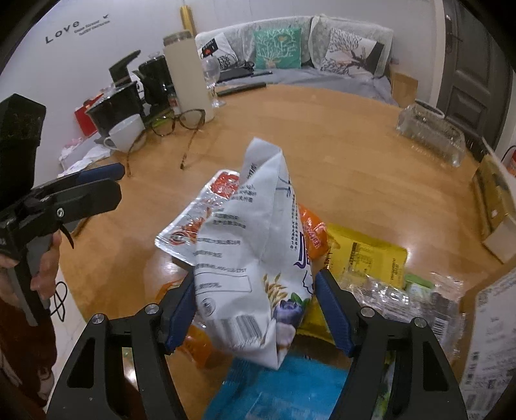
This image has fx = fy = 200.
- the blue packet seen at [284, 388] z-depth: 8 cm.
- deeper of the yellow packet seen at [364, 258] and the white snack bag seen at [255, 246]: The yellow packet.
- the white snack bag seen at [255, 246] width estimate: 7 cm.
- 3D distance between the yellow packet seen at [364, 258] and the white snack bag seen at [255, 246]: 9 cm.
